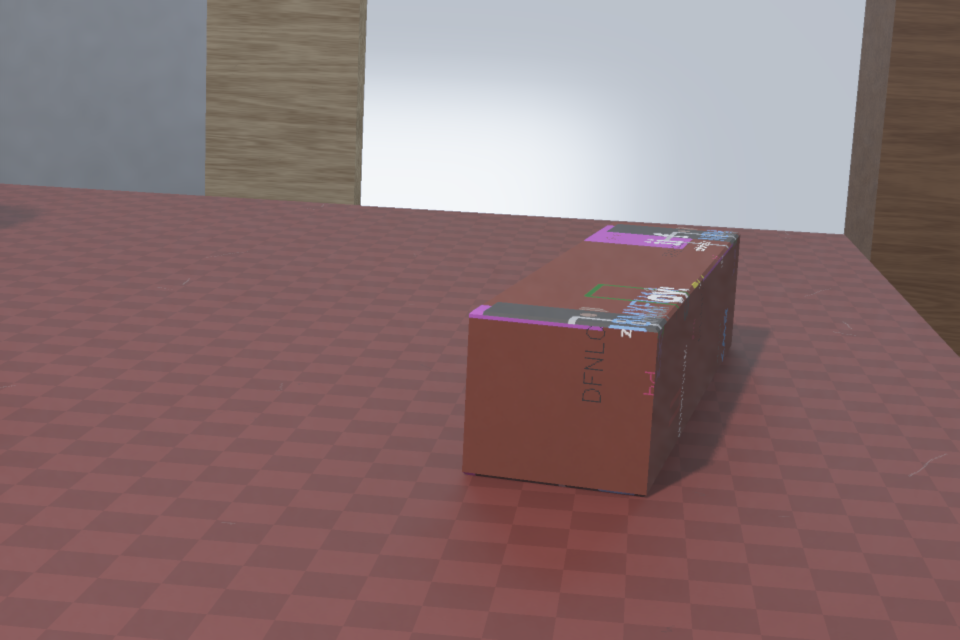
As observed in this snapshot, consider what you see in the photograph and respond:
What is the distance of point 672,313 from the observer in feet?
1.230

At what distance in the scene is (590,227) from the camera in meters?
0.829

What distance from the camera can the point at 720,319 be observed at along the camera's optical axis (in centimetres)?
48.9

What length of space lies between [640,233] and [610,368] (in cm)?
16.2

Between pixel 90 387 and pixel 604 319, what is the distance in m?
0.164

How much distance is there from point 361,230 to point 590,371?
0.432m

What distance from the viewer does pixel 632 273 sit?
0.428m

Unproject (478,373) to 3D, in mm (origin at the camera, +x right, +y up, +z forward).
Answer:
(0, -13, 365)

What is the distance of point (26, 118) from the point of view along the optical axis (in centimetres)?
400.4

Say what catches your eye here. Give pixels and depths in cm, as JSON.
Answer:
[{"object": "box", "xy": [599, 358], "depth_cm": 35.7}]

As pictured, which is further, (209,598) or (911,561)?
(911,561)

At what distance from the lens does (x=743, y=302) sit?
0.624 meters

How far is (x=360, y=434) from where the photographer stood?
1.321 ft

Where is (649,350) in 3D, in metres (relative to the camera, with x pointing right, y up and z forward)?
(0.040, -0.007, 0.353)

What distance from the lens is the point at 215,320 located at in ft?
1.768

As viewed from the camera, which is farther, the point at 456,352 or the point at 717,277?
the point at 456,352

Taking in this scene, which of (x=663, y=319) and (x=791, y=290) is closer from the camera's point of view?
(x=663, y=319)

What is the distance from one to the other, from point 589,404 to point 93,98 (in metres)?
4.090
